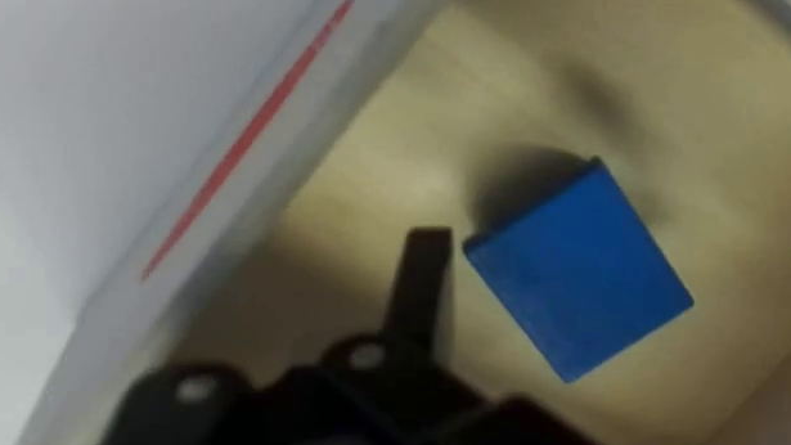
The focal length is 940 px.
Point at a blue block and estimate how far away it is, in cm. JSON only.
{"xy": [583, 273], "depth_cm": 17.8}
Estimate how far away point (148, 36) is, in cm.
16.4
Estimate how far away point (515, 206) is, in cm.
18.6
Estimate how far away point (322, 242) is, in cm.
18.3
